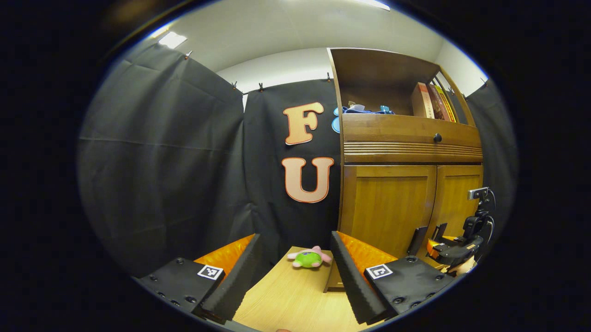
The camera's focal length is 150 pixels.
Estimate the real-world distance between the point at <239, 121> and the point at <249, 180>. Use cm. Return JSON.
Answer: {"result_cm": 52.3}
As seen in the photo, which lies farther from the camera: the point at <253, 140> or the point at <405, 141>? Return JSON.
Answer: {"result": "point at <253, 140>"}
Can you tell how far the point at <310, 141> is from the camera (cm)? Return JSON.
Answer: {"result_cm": 90.4}
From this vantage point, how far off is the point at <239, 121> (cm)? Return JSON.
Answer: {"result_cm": 102.9}
